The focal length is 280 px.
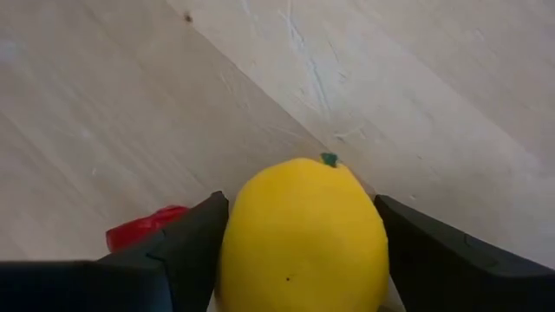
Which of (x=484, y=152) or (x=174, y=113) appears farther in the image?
(x=174, y=113)

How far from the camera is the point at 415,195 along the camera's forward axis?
9.9 cm

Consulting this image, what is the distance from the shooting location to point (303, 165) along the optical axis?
0.086m

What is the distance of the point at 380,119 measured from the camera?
10.0 centimetres

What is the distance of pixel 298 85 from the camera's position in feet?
0.342

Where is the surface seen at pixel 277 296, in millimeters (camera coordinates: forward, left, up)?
(73, 0, -36)

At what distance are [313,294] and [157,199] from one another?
0.078m

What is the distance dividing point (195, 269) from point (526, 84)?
11.6 centimetres

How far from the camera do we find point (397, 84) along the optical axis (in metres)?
0.098

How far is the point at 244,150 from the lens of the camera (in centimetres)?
11.0

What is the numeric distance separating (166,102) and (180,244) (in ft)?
0.226

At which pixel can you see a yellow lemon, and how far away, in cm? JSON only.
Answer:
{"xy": [302, 234], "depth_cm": 7.5}

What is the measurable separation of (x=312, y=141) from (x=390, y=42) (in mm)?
44

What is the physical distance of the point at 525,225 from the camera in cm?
9.3

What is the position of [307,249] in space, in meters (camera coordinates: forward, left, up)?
(0.074, -0.007, -0.024)

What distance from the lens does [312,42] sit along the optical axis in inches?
4.03

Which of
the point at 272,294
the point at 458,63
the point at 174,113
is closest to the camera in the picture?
the point at 272,294

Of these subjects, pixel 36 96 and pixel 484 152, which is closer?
pixel 484 152
